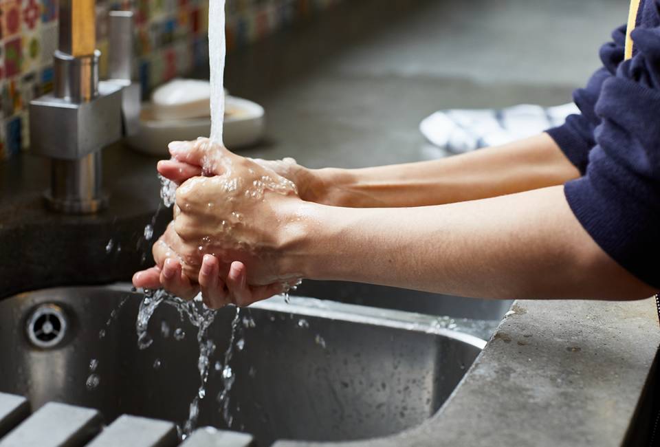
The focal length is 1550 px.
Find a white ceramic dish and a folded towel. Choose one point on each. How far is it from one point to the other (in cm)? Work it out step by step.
White ceramic dish: at (194, 128), depth ≈ 163.8 cm
Folded towel: at (491, 124), depth ≈ 175.9 cm
Gap across the image ≈ 32.6 cm
Depth gap = 175.9 - 163.8 = 12.1 cm
Straight-line distance = √(gap across the image² + depth gap²) = √(32.6² + 12.1²) = 34.8 cm
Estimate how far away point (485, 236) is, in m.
1.17
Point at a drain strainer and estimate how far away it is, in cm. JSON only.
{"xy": [47, 326], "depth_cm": 143.8}
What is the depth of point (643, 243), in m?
1.14
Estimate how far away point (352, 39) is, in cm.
228.2
